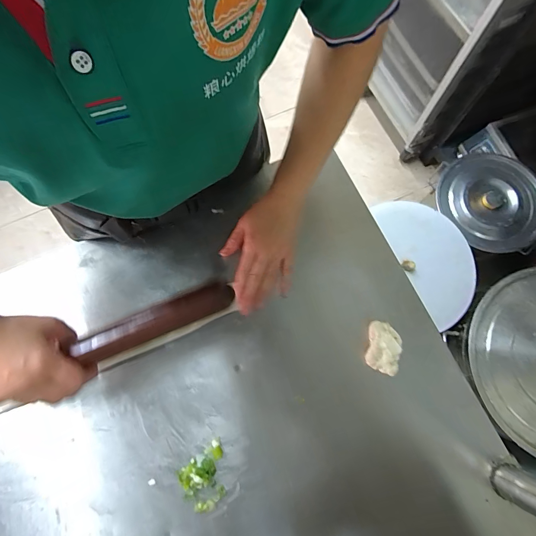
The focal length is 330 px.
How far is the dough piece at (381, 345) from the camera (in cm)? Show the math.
Edges: (383, 321), (383, 374)
True span ≈ 6.8 cm
Span in pixels = 374 − 321 = 53 px
Distance = focal length × true span / span in pixels = 330 × 6.8 / 53 = 42.3 cm
